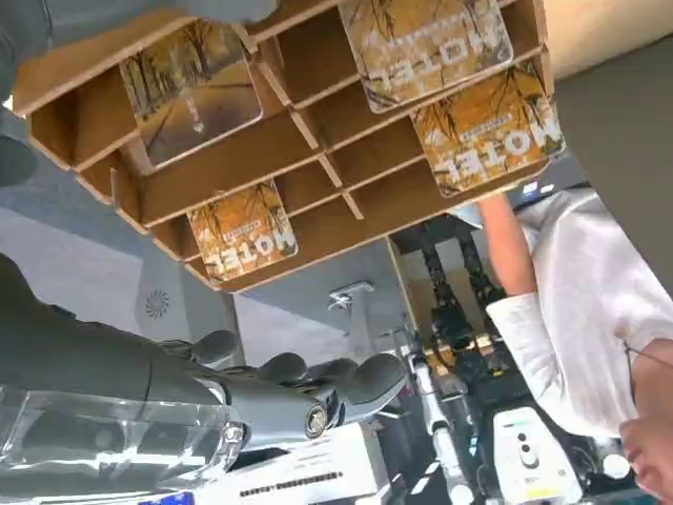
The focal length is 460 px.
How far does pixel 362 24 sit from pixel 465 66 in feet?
0.142

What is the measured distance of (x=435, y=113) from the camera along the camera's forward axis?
8.45 inches

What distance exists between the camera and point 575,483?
167.5cm

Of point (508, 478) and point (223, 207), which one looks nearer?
point (223, 207)

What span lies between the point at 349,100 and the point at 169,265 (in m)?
1.324

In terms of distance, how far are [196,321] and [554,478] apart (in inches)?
55.26

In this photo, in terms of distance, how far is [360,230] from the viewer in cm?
24.7

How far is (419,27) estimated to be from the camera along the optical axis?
177 millimetres

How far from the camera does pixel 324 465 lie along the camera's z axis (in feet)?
17.824

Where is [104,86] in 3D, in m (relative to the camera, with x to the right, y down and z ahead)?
(-0.110, -0.079, 0.206)

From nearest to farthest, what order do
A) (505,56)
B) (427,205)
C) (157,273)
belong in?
(505,56) < (427,205) < (157,273)

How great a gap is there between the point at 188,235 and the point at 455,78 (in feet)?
0.532

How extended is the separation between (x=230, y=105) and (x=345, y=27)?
0.055 meters

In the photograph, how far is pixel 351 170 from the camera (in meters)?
0.228

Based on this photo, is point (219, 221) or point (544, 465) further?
point (544, 465)

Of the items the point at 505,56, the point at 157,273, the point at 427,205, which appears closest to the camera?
the point at 505,56

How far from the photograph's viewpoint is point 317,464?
5.470 m

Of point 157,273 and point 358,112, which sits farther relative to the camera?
point 157,273

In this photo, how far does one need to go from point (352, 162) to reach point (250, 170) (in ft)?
0.167

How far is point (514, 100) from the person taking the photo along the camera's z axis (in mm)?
206

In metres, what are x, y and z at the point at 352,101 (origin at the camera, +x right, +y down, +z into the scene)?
(0.007, -0.070, 0.212)

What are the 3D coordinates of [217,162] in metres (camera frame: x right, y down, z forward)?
(-0.060, -0.045, 0.225)

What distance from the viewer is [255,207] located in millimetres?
238
